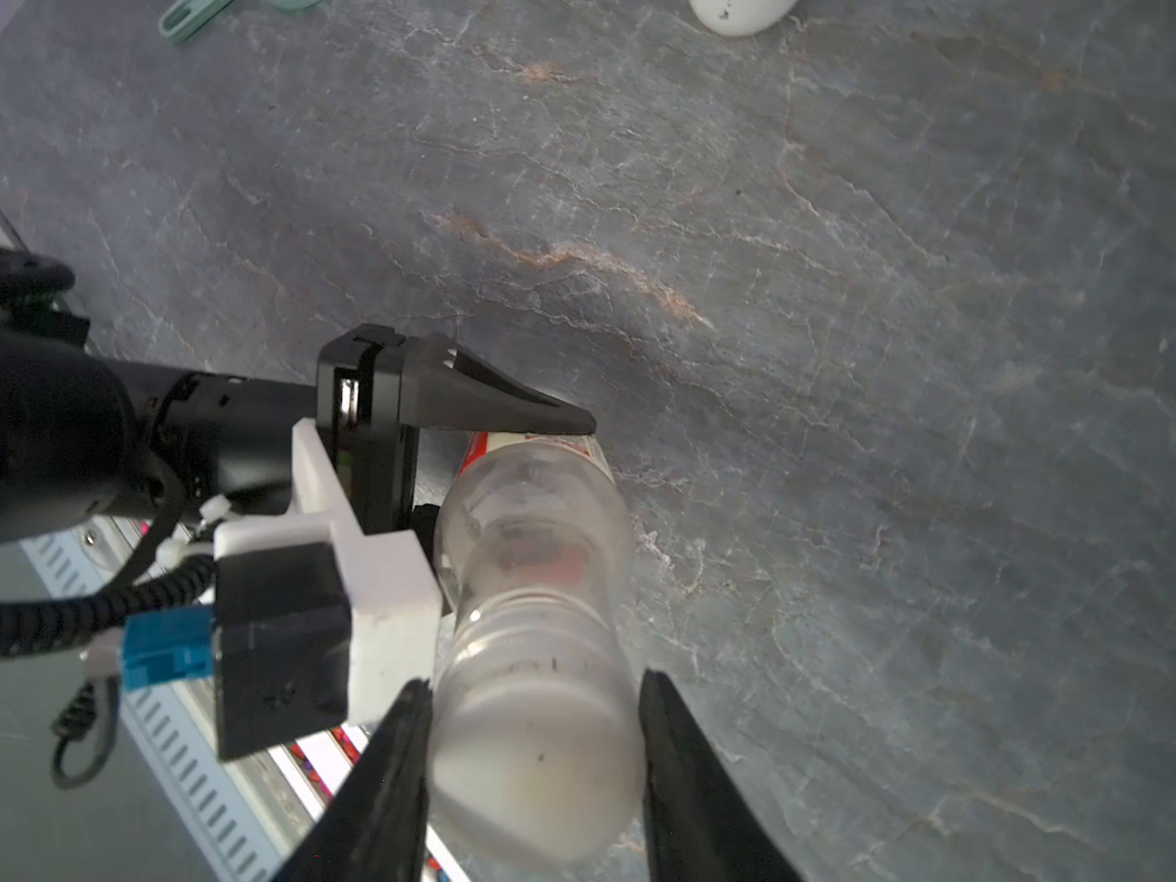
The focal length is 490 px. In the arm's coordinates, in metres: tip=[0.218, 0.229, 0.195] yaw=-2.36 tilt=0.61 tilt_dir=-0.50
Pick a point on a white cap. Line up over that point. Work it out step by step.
White cap: pixel (536, 773)
Spot straight below the gripper: (531, 711)
Error right in the image ≈ 0.004 m
Error up in the image ≈ -0.005 m
Image right, in the arm's axes = (cos(yaw), sin(yaw)) = (cos(-2.36), sin(-2.36)) = (-0.710, -0.704)
Image up, in the arm's axes = (-sin(yaw), cos(yaw)) = (0.704, -0.710)
Move = error right × image right + error up × image up = 0.004 × (-0.710, -0.704) + (-0.005) × (0.704, -0.710) = (-0.006, 0.001) m
New position = tip + move = (0.218, 0.229) + (-0.006, 0.001) = (0.212, 0.230) m
Distance to move = √((-0.006)² + 0.001²) = 0.006 m
Lined up to begin with (within 0.02 m)? 0.006 < 0.02, so yes
